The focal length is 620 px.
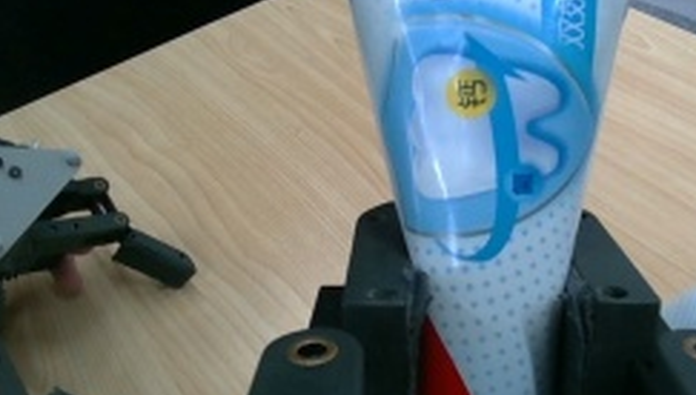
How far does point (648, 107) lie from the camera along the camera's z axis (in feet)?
1.354

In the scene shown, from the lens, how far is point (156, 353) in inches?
13.22

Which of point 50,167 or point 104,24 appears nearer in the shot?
point 50,167

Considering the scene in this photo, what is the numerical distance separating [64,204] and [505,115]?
1.014 ft

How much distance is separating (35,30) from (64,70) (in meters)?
0.091

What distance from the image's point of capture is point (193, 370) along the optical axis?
325 millimetres

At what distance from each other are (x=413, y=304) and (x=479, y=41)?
32 millimetres

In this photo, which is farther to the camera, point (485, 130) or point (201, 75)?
point (201, 75)

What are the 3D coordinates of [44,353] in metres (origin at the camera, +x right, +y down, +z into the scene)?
(-0.160, 0.083, 0.348)

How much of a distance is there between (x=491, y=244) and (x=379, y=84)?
0.079 ft

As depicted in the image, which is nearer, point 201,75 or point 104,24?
point 201,75

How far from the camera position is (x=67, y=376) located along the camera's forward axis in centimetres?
33.5

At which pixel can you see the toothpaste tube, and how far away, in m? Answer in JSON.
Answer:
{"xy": [485, 158], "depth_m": 0.073}

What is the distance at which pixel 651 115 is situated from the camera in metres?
0.406

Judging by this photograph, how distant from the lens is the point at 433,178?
0.243ft

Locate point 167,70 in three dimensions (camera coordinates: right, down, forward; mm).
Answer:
(-144, -103, 526)

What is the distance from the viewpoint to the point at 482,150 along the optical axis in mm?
73

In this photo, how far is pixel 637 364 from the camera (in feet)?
0.228
